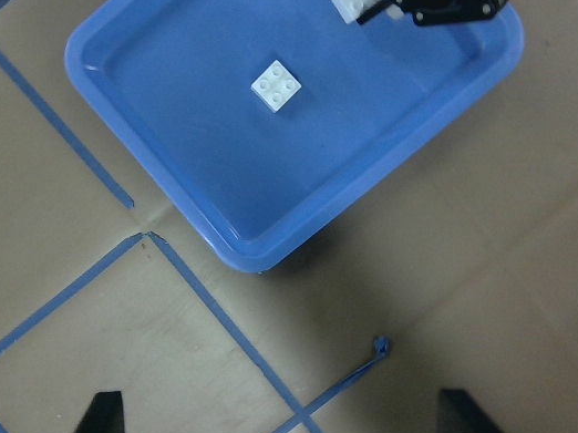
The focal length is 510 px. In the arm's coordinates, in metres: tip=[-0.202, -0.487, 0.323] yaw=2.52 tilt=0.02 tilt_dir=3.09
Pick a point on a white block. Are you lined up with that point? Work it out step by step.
White block: at (276, 86)
Spot straight below the gripper: (250, 238)
Gap right in the picture ≈ 0.022 m
Gap up in the picture ≈ 0.139 m
Picture right, in the arm's axes = (cos(yaw), sin(yaw)) = (cos(2.52), sin(2.52)) = (-0.813, 0.582)
Picture up, in the arm's axes = (-sin(yaw), cos(yaw)) = (-0.582, -0.813)
Move = gap right · picture right + gap up · picture up = 0.022 · (-0.813, 0.582) + 0.139 · (-0.582, -0.813) = (-0.099, -0.100) m
New position = tip + move = (-0.202, -0.487) + (-0.099, -0.100) = (-0.301, -0.587) m
Distance to move = √((-0.099)² + (-0.100)²) = 0.141 m
Lined up (within 0.02 m)? 0.141 ≥ 0.02, so no
